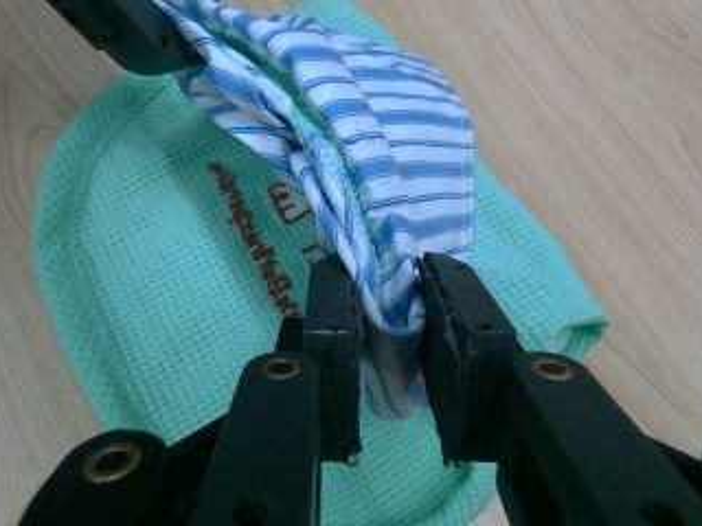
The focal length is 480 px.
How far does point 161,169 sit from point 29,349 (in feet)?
0.23

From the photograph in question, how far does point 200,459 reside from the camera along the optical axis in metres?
0.06

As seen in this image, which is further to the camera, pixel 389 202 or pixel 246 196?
pixel 246 196

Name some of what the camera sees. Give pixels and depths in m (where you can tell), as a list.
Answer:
- green cloth (154,296): 0.151 m
- striped cloth (398,141)

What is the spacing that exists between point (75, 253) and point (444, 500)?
0.14 m

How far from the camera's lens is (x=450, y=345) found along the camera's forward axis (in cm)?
7.6

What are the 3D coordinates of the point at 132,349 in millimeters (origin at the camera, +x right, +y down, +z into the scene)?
(-67, 27, 145)

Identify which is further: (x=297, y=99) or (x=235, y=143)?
(x=235, y=143)

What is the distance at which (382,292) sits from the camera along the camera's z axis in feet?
0.31

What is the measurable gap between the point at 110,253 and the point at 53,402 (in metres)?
0.05

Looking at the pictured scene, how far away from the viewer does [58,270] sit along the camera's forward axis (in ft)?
0.48

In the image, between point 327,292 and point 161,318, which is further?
point 161,318

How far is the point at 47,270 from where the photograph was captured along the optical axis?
144 millimetres

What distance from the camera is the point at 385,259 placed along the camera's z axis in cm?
9.4

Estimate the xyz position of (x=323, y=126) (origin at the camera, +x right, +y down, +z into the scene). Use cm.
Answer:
(-0.6, -2.8, 9.9)

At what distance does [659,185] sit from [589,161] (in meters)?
0.03

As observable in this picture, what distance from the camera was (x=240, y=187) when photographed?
168 mm

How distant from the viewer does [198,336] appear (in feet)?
0.49
